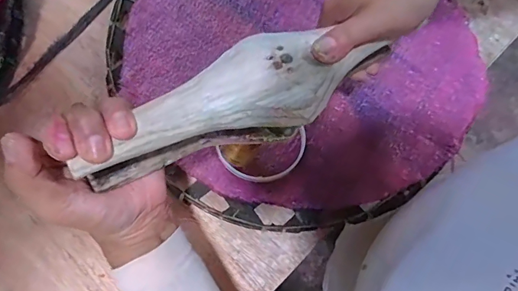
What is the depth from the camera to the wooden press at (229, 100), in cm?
26.9
